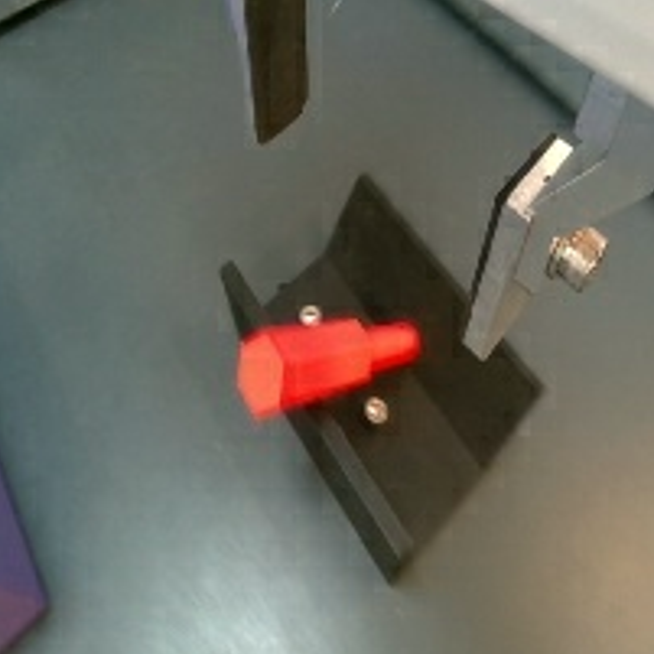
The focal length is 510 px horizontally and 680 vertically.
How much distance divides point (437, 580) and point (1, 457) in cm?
21.1

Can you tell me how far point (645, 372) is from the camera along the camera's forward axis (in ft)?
0.83

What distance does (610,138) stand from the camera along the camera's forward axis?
0.09 metres

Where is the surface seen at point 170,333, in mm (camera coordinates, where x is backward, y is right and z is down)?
(-273, -83, 2)

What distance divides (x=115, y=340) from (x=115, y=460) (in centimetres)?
5.1

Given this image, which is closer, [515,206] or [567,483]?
[515,206]

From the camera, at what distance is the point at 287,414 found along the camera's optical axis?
0.25 meters

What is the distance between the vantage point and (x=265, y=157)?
0.32 m

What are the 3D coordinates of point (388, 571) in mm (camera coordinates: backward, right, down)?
(-207, 25, 74)

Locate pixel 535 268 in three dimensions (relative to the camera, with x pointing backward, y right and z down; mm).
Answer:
(-107, 44, -9)

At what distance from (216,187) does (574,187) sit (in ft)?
0.81

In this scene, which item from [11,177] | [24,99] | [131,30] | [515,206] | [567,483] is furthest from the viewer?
[131,30]

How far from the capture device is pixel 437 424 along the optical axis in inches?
9.48

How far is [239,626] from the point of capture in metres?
0.22

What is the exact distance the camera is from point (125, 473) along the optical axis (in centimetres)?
24.5

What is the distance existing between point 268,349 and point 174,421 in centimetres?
10.5

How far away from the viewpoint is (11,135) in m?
0.33

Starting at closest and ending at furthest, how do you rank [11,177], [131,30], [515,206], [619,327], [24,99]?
[515,206], [619,327], [11,177], [24,99], [131,30]

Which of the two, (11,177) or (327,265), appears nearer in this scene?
(327,265)

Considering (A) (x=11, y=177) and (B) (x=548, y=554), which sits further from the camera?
(A) (x=11, y=177)

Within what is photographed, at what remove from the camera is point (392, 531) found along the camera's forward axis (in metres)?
0.18

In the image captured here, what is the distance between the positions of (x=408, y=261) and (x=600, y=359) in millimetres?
108

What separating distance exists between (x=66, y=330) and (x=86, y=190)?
0.244 ft
